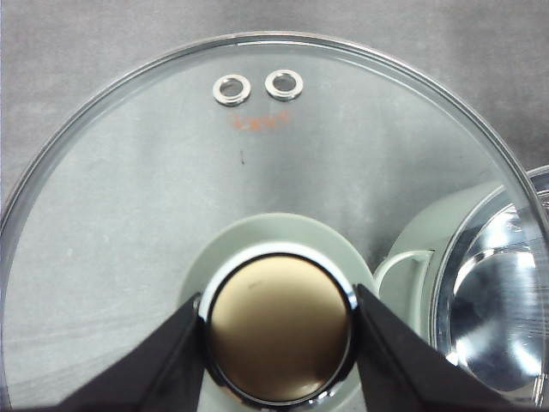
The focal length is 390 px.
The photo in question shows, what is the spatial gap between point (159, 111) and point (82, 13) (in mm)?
160

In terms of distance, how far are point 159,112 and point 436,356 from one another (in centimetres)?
36.9

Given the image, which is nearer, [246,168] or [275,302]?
[275,302]

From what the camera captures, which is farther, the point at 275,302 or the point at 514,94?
the point at 514,94

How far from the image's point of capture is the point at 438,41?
444 millimetres

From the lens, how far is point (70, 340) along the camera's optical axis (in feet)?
1.192

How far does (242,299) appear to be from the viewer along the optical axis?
0.107 metres

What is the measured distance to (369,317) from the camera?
104mm

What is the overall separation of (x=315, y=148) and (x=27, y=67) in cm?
32.0

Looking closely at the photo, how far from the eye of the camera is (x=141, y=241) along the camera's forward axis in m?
0.409

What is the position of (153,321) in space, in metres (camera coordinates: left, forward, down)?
(0.134, 0.399, 0.119)

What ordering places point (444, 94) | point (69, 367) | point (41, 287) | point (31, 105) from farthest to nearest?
point (31, 105)
point (41, 287)
point (69, 367)
point (444, 94)

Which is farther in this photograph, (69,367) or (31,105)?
(31,105)

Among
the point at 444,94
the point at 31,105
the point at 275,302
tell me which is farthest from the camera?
the point at 31,105

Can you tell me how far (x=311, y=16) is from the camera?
44.7 cm

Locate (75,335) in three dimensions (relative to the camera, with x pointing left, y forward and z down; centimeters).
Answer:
(19.7, 36.7, 12.2)

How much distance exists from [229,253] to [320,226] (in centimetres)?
3.6

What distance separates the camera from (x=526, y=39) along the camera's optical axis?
44.9 centimetres

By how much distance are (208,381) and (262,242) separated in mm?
46

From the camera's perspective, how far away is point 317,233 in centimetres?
13.7

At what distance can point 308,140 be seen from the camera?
42.0 cm

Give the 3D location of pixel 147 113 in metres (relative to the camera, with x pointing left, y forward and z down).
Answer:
(0.139, 0.394, -0.092)

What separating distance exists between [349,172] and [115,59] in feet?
0.928
